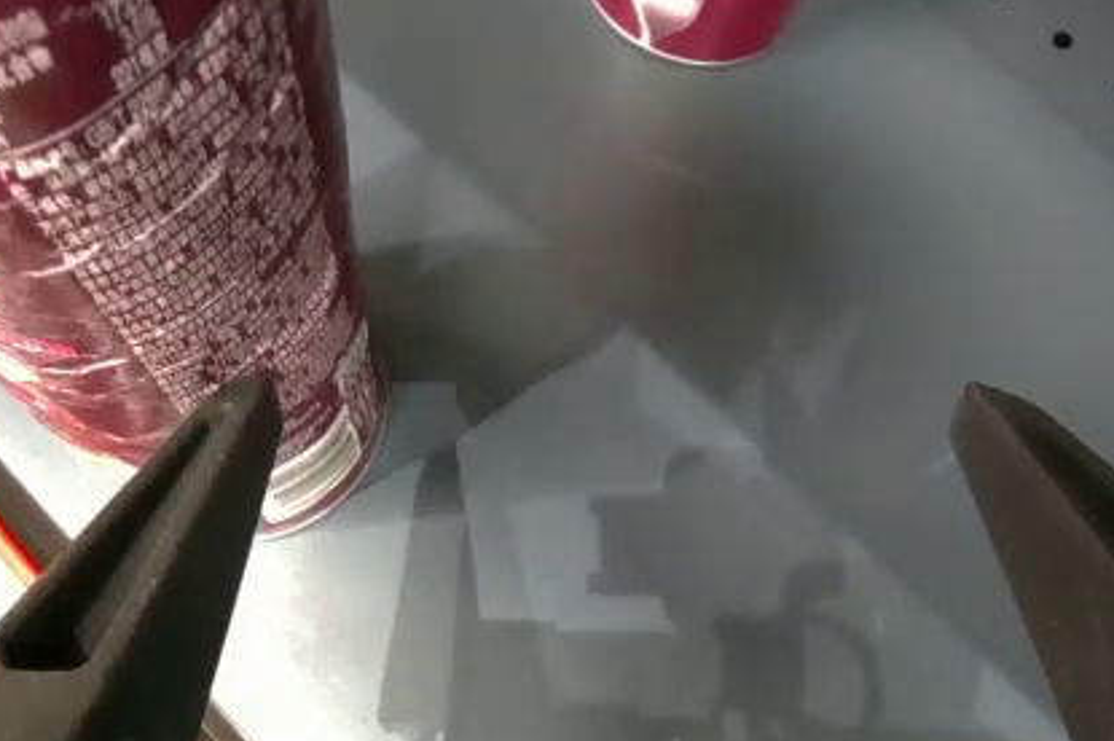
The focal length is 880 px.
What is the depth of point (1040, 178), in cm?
27.5
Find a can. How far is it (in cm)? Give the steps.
Position in the image: (699, 4)
Edges: (599, 9), (793, 9)
Size in pixels = 793 - 599 = 194 px
True size ~ 5.6 cm
Depth = focal length * true size / size in pixels = 880 * 5.6 / 194 = 25.4 cm
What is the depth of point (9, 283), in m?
0.095
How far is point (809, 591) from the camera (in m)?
0.220
